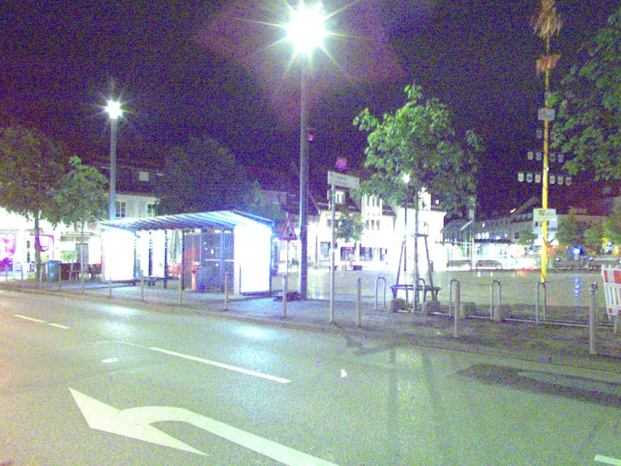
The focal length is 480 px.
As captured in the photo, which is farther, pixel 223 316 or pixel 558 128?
pixel 223 316

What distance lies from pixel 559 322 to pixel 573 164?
9.62 ft

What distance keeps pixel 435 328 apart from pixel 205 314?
17.9 feet

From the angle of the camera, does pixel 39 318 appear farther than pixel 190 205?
No

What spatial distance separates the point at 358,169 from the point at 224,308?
55882 millimetres

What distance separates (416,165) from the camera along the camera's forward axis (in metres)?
12.2

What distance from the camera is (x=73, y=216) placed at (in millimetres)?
23255

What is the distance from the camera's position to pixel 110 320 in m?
10.6

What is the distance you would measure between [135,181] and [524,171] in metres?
31.3

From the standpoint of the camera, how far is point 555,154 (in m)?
23.4

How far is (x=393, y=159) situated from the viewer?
1256 centimetres

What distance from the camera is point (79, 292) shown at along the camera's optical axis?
710 inches

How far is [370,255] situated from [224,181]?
32957 millimetres

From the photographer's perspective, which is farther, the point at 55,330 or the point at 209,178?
the point at 209,178

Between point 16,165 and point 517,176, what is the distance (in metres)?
25.4

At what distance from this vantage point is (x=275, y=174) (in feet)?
181

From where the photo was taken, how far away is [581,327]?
8.72 meters

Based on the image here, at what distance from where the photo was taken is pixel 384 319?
10173mm

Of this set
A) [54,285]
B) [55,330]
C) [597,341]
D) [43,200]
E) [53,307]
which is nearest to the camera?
[597,341]

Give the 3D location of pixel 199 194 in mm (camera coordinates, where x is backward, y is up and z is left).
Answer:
(-31999, 2450, 7327)

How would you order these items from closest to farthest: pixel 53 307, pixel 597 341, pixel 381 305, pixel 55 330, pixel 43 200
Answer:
pixel 597 341 < pixel 55 330 < pixel 381 305 < pixel 53 307 < pixel 43 200

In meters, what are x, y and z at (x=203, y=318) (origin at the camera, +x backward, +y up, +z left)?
(-11.02, -1.92, 2.45)

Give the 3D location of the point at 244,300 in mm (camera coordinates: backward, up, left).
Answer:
(-14321, -1959, 1955)
